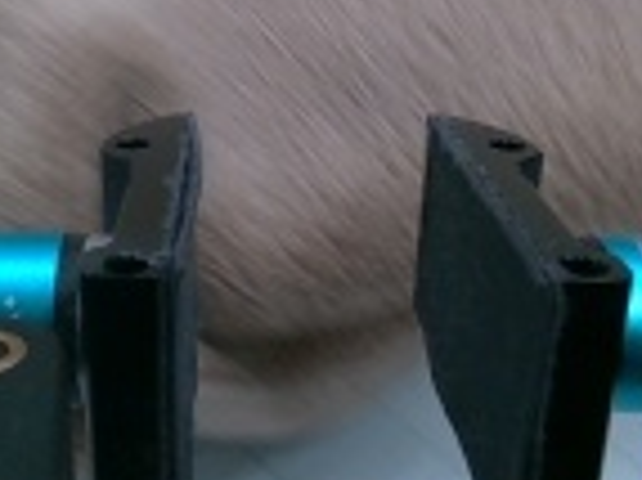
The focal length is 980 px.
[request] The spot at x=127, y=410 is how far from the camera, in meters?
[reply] 0.078 m
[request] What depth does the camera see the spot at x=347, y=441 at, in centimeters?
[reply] 15.6 cm
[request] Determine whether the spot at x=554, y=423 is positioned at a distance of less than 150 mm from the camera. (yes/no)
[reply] yes
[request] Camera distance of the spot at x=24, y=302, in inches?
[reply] 3.2 in
